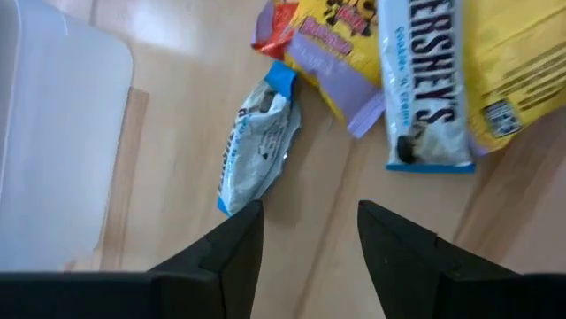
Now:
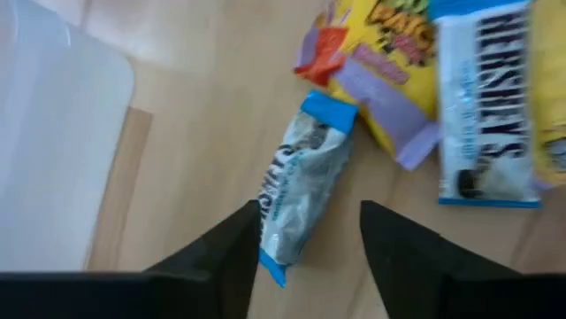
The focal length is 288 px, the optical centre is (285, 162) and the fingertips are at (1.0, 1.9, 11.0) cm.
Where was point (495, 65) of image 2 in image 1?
[425, 30]
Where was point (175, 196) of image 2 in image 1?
[168, 165]
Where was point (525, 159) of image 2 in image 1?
[455, 124]
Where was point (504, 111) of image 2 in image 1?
[435, 76]
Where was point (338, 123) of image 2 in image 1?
[283, 90]
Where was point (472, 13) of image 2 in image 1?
out of view
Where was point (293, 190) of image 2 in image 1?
[243, 148]
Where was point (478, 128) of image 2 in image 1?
[413, 95]
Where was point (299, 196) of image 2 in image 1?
[249, 153]
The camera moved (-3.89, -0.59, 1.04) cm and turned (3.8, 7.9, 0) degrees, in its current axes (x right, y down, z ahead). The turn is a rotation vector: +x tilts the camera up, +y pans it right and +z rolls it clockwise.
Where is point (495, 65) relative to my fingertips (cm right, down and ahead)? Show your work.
Match in image 1: (425, 30)
Lens distortion: small
Corrected for the turn = (425, 30) rotated by (-3.8, -7.9, 0) degrees = (376, 59)
Shift in x = 376 - 495 = -119 px
Pixels from centre = 376 - 285 = 91 px
Depth = (focal length * move right - pixels from centre * move ahead) / shift = (288 * (-3.89) - 91 * 1.04) / (-119) = (-1120.32 - 94.64) / (-119) = -1214.96 / (-119) = 10.2 cm
Right of the camera ~ 7.6 cm
Down from the camera ~ -3.5 cm
Offset = (right, down, depth) - fingertips = (7.6, -3.5, 10.2) - (1.0, 1.9, 11.0) = (6.6, -5.4, -0.8) cm
Between the fingers? no
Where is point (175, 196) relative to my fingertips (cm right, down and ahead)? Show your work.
Match in image 1: (168, 165)
Lens distortion: small
Corrected for the turn = (168, 165) rotated by (-3.8, -7.9, 0) degrees = (118, 185)
Shift in x = 118 - 175 = -57 px
Pixels from centre = 118 - 285 = -167 px
Depth = (focal length * move right - pixels from centre * move ahead) / shift = (288 * (-3.89) - (-167) * 1.04) / (-57) = (-1120.32 - (-173.68)) / (-57) = -946.64 / (-57) = 16.6 cm
Right of the camera = (x - centre x) * depth / focal length = (175 - 285) * 16.6 / 288 = -6.3 cm
Down from the camera = (y - centre y) * depth / focal length = (196 - 162) * 16.6 / 288 = 2.0 cm
Offset = (right, down, depth) - fingertips = (-6.3, 2.0, 16.6) - (1.0, 1.9, 11.0) = (-7.3, 0.1, 5.6) cm
Between the fingers? no
